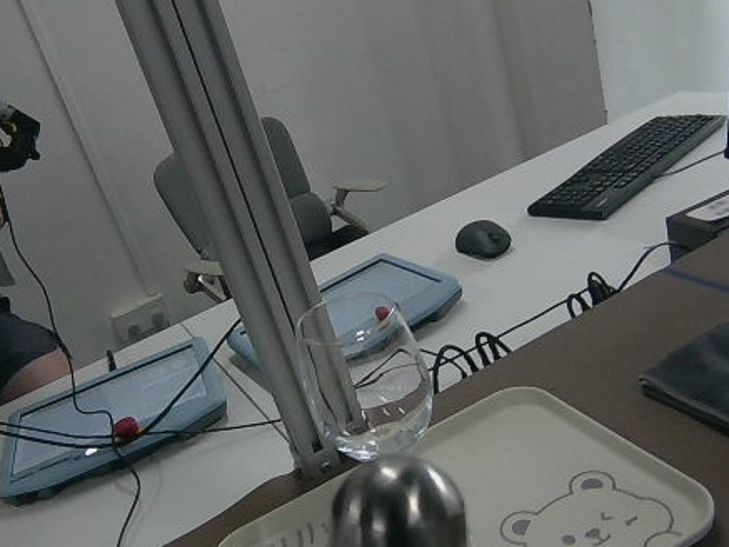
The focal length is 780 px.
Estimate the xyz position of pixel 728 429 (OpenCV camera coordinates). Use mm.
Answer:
(243, 105, 522)

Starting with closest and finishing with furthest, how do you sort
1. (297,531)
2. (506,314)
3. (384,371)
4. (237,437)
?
(384,371) → (297,531) → (237,437) → (506,314)

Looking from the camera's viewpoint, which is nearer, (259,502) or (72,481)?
(259,502)

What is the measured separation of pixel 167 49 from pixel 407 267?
59.8 cm

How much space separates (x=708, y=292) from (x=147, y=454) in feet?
1.943

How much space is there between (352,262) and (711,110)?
62.7cm

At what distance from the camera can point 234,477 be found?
77.2 centimetres

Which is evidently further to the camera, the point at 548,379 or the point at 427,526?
the point at 548,379

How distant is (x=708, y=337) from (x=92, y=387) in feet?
2.464

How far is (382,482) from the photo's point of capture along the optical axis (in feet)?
0.400

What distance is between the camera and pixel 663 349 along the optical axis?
615mm

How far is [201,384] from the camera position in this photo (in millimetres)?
937

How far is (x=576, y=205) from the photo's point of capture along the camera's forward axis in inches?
42.85

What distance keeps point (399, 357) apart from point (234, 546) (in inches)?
7.81

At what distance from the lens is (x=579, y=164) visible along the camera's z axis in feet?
4.058

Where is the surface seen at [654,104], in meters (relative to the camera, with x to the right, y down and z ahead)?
(0.504, -0.294, 1.375)

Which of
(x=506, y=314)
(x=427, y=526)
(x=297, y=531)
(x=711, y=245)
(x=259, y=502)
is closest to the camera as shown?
(x=427, y=526)

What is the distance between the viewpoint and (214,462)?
80.5 cm

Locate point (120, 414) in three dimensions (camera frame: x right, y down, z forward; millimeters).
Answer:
(-294, 170, 924)

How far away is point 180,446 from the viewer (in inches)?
33.43

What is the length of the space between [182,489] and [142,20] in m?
0.477

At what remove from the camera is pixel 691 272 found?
69.8cm

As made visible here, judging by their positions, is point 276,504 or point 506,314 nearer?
point 276,504
